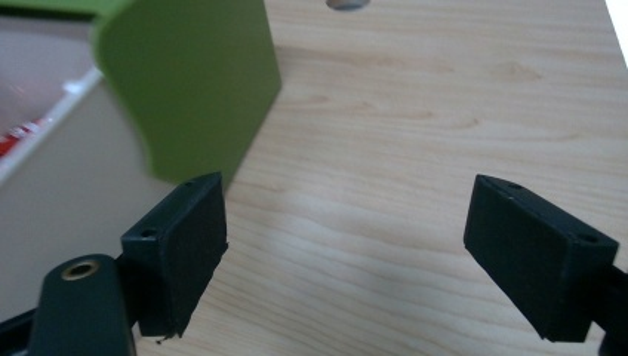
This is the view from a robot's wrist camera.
Q: Does the surface at (x=425, y=120) sit beyond the 20 inches mark from the camera? Answer yes or no.
A: no
Q: Does the surface at (x=393, y=224) sit beyond the 20 inches mark from the camera? Answer yes or no.
A: no
Q: Does the surface at (x=520, y=55) sit beyond the 5 inches mark from the camera? Answer yes or no.
A: yes
Q: Does the surface at (x=274, y=321) sit beyond the 9 inches mark from the camera? Answer yes or no.
A: no
Q: Does the surface at (x=456, y=236) sit beyond the 10 inches mark from the camera? Answer yes or no.
A: no
Q: Does the surface at (x=57, y=63) sit beyond the 3 inches mark from the camera? Answer yes or no.
A: yes
Q: How far away from the viewer does the surface at (x=222, y=48) sit? Use a full sentence.
A: The surface at (x=222, y=48) appears at a camera distance of 7.4 inches.
Q: How far is it from the surface at (x=274, y=321) over to the surface at (x=520, y=55)? Use a full sentence.
A: The vector from the surface at (x=274, y=321) to the surface at (x=520, y=55) has a length of 11.5 inches.
